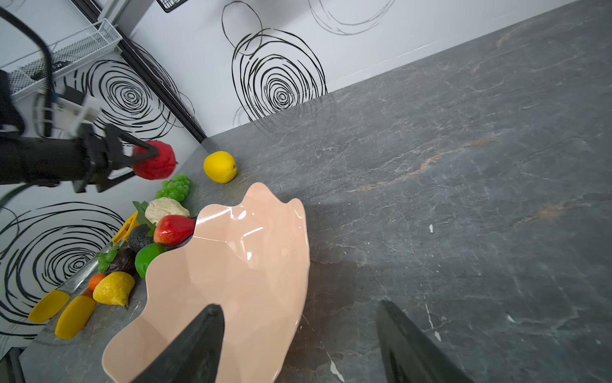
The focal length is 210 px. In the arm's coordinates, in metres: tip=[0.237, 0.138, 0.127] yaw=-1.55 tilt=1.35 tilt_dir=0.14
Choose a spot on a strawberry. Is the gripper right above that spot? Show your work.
Strawberry: pixel (174, 229)
Where the gripper would land: (371, 372)
Error right in the picture ≈ -0.316 m
Error up in the picture ≈ 0.229 m
Picture right, in the arm's axes = (cos(yaw), sin(yaw)) = (cos(-1.55), sin(-1.55)) = (0.021, -1.000)
Picture up, in the arm's axes = (-sin(yaw), cos(yaw)) = (1.000, 0.021)
Move = error right * picture right + error up * picture up = -0.316 * (0.021, -1.000) + 0.229 * (1.000, 0.021) = (0.222, 0.321) m
Target = tip + move = (0.237, 0.138) + (0.222, 0.321) = (0.459, 0.459) m
Distance to move = sqrt(0.222^2 + 0.321^2) = 0.390 m
Lined up (within 0.02 m)? 0.390 >= 0.02, so no
